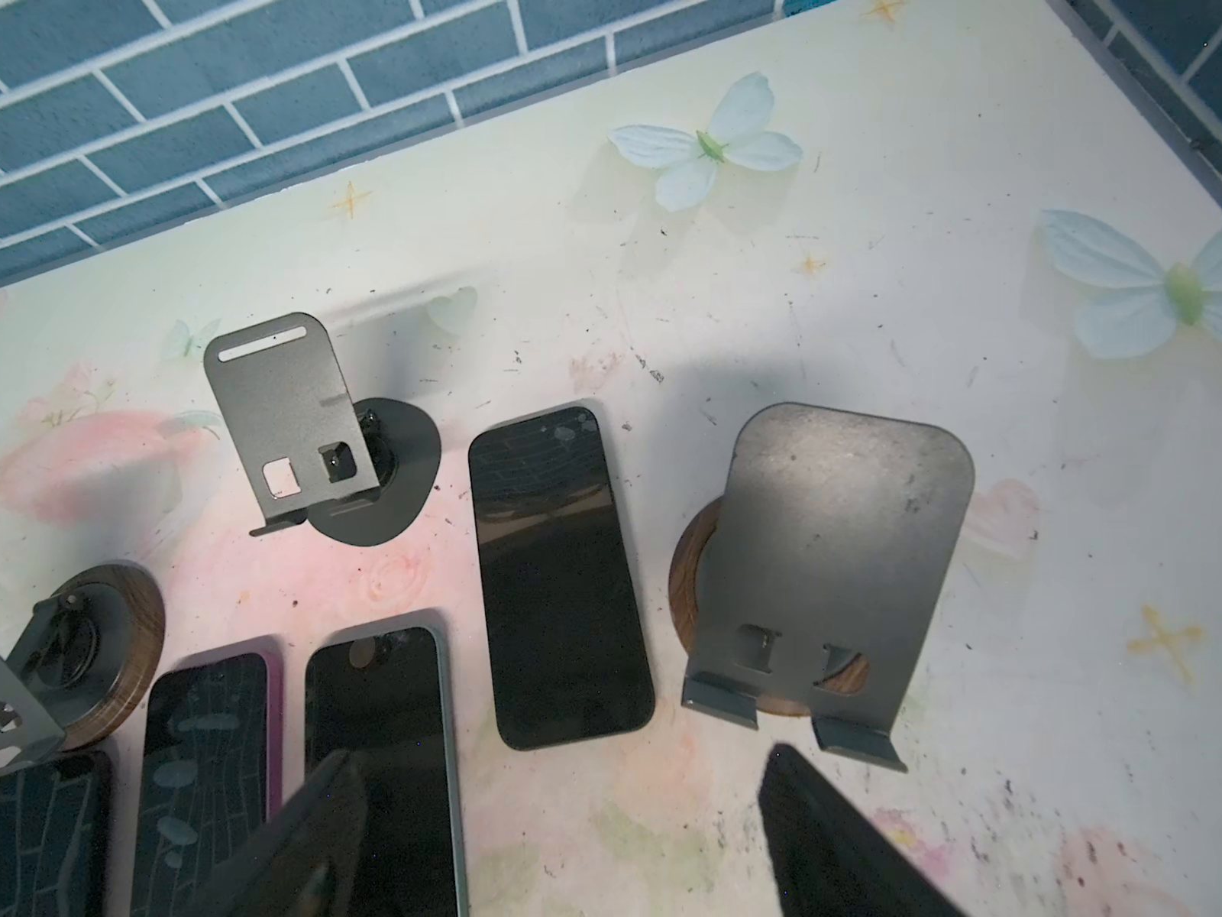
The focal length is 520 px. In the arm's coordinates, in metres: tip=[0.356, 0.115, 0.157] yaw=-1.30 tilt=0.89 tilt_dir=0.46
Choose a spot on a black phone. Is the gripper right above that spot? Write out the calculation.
Black phone: pixel (568, 654)
Spot straight below the gripper: (622, 738)
Error right in the picture ≈ -0.023 m
Error up in the picture ≈ 0.032 m
Picture right, in the arm's axes = (cos(yaw), sin(yaw)) = (cos(-1.30), sin(-1.30)) = (0.267, -0.964)
Picture up, in the arm's axes = (-sin(yaw), cos(yaw)) = (0.964, 0.267)
Move = error right · picture right + error up · picture up = -0.023 · (0.267, -0.964) + 0.032 · (0.964, 0.267) = (0.025, 0.031) m
New position = tip + move = (0.356, 0.115) + (0.025, 0.031) = (0.381, 0.146) m
Length of the move = √(0.025² + 0.031²) = 0.040 m
Lined up (within 0.02 m)? 0.040 ≥ 0.02, so no
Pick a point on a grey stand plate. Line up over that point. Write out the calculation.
Grey stand plate: pixel (823, 568)
Spot straight below the gripper: (622, 738)
Error right in the picture ≈ 0.074 m
Error up in the picture ≈ 0.050 m
Picture right, in the arm's axes = (cos(yaw), sin(yaw)) = (cos(-1.30), sin(-1.30)) = (0.267, -0.964)
Picture up, in the arm's axes = (-sin(yaw), cos(yaw)) = (0.964, 0.267)
Move = error right · picture right + error up · picture up = 0.074 · (0.267, -0.964) + 0.050 · (0.964, 0.267) = (0.068, -0.058) m
New position = tip + move = (0.356, 0.115) + (0.068, -0.058) = (0.424, 0.057) m
Length of the move = √(0.068² + (-0.058)²) = 0.089 m
Lined up before moving (within 0.02 m)? 0.089 ≥ 0.02, so no
